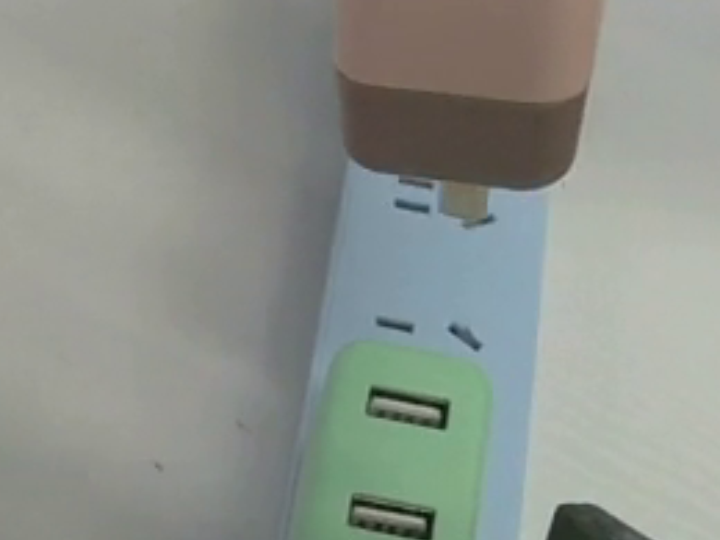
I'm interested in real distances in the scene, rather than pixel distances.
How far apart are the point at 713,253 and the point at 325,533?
17.3cm

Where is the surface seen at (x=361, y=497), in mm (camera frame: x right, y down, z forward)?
(0, 33, 174)

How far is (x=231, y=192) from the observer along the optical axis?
0.977ft

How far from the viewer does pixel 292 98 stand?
31.9 centimetres

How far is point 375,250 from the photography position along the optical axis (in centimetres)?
25.2

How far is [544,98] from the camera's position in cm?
12.4

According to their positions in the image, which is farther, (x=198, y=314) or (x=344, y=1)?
(x=198, y=314)

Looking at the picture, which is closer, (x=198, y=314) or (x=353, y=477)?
(x=353, y=477)

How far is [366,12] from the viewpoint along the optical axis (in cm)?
12.2

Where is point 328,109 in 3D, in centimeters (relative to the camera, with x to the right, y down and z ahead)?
(-0.9, -4.1, 31.9)

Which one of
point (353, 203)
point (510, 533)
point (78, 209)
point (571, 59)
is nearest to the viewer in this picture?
point (571, 59)

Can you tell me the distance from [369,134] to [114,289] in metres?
0.156

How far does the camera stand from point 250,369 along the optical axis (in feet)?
0.882

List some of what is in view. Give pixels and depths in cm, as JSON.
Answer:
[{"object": "green plug", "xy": [389, 499], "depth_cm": 17.4}]

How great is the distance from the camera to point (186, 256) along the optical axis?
28.4cm

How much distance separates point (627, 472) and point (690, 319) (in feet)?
0.156

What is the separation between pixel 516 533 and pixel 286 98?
5.60 inches

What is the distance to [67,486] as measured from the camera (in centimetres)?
24.5
